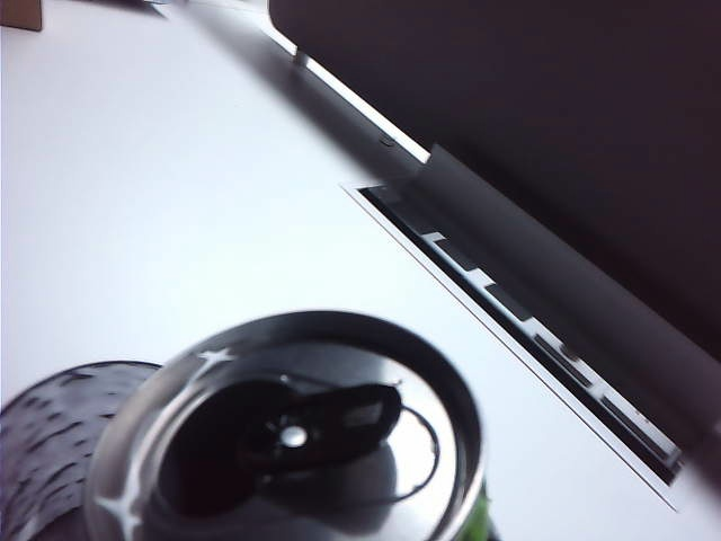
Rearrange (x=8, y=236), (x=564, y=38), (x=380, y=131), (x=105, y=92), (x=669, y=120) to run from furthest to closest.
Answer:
(x=380, y=131), (x=105, y=92), (x=564, y=38), (x=669, y=120), (x=8, y=236)

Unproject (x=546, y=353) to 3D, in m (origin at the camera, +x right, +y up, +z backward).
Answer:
(0.150, -0.070, -0.428)

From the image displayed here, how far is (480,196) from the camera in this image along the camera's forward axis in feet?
1.729

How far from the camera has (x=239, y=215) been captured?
1.414 ft

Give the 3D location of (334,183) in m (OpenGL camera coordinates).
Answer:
(-0.034, 0.089, -0.529)

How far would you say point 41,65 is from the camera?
509mm

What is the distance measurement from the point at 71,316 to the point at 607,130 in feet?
1.433

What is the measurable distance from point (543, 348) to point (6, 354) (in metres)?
0.374

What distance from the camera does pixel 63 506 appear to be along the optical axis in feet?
0.662

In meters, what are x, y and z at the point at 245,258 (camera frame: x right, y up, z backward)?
(-0.093, 0.008, -0.391)

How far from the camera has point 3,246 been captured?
12.70 inches

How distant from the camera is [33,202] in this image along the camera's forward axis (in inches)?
14.20

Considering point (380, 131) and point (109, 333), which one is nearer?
point (109, 333)

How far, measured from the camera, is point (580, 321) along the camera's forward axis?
471 millimetres

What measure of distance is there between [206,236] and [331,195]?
151mm

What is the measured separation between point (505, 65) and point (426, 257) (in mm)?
208

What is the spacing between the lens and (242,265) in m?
0.385

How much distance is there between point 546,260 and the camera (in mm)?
486

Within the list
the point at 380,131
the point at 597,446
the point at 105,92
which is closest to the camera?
the point at 597,446

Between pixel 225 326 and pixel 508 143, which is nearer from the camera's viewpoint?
pixel 225 326

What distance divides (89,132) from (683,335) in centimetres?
53.0

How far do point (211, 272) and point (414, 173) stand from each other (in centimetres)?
32.0

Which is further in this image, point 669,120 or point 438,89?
point 438,89
